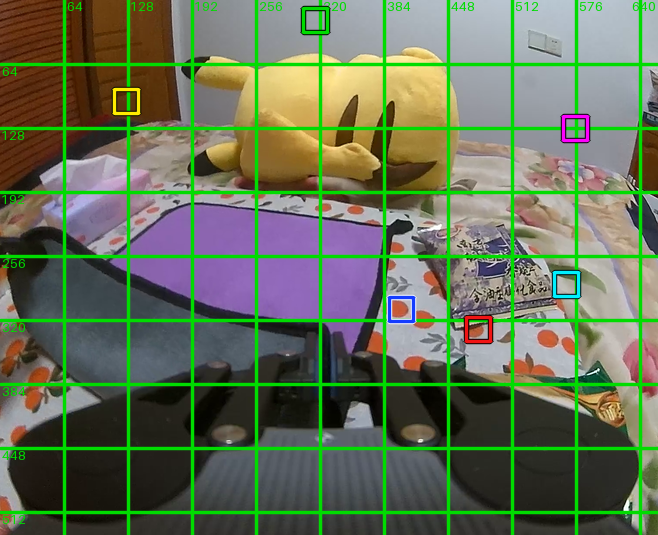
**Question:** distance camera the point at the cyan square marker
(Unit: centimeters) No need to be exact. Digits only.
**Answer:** 29

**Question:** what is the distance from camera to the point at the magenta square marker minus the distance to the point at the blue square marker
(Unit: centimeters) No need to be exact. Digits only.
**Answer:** 81

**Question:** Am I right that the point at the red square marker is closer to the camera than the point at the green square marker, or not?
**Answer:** yes

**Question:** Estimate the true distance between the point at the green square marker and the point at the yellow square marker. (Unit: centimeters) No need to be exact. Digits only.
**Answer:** 104

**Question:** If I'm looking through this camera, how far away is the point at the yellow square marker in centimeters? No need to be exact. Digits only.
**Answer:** 127

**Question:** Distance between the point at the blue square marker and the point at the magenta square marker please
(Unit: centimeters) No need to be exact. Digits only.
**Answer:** 153

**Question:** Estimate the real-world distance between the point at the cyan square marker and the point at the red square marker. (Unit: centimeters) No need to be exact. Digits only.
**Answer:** 16

